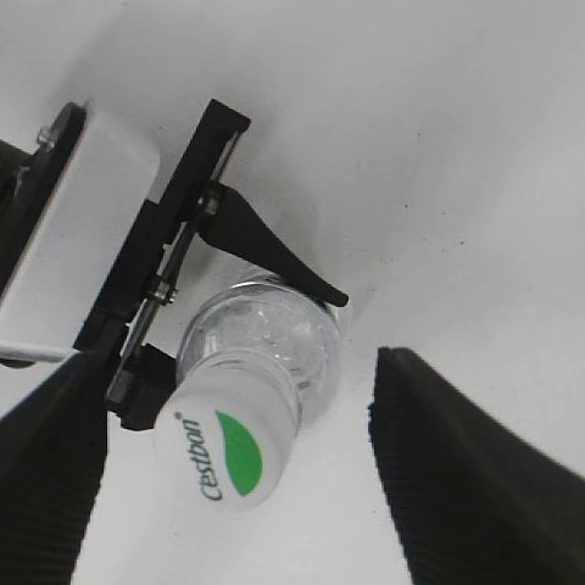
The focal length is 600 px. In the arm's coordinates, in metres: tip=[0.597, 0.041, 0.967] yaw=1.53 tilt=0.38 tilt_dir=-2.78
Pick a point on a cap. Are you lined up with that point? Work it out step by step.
Cap: pixel (224, 455)
Where the gripper would land: (258, 364)
Gap right in the image: about -0.006 m
Gap up in the image: about -0.018 m
Image right, in the arm's axes = (cos(yaw), sin(yaw)) = (cos(1.53), sin(1.53)) = (0.041, 0.999)
Image up, in the arm's axes = (-sin(yaw), cos(yaw)) = (-0.999, 0.041)
Move = gap right * image right + gap up * image up = -0.006 * (0.041, 0.999) + (-0.018) * (-0.999, 0.041) = (0.018, -0.007) m
Goal = tip + move = (0.597, 0.041) + (0.018, -0.007) = (0.615, 0.034) m
Length of the move = sqrt(0.018^2 + (-0.007)^2) = 0.019 m
Lined up (within 0.02 m)? 0.019 < 0.02, so yes
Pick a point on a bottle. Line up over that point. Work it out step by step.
Bottle: pixel (271, 335)
Where the gripper would land: (258, 364)
Gap right in the image: about -0.001 m
Gap up in the image: about -0.002 m
Image right, in the arm's axes = (cos(yaw), sin(yaw)) = (cos(1.53), sin(1.53)) = (0.041, 0.999)
Image up, in the arm's axes = (-sin(yaw), cos(yaw)) = (-0.999, 0.041)
Move = gap right * image right + gap up * image up = -0.001 * (0.041, 0.999) + (-0.002) * (-0.999, 0.041) = (0.002, -0.001) m
Goal = tip + move = (0.597, 0.041) + (0.002, -0.001) = (0.599, 0.040) m
Length of the move = sqrt(0.002^2 + (-0.001)^2) = 0.002 m
Lined up before the move (within 0.02 m)? 0.002 < 0.02, so yes
